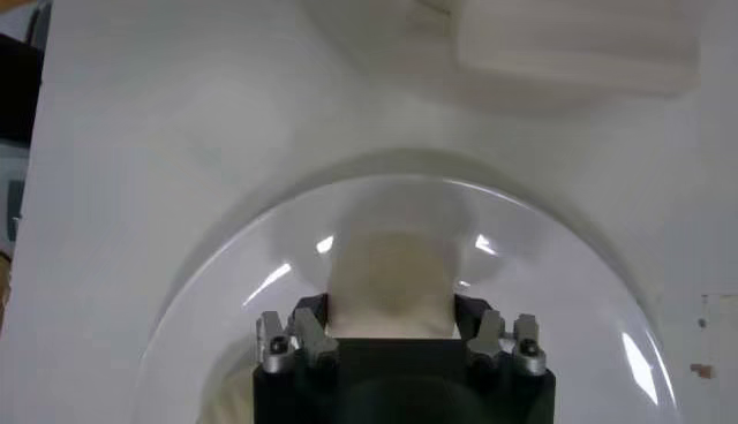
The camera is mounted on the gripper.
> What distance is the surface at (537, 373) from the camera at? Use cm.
about 14.6 centimetres
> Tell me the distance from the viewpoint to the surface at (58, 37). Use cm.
about 25.6 centimetres
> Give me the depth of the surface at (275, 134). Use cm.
about 25.1 centimetres
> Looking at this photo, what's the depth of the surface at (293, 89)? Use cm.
about 25.4 centimetres
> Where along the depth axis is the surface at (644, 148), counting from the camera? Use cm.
about 25.2 centimetres
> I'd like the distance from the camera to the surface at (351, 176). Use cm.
about 24.8 centimetres
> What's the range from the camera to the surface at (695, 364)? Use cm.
about 24.0 centimetres
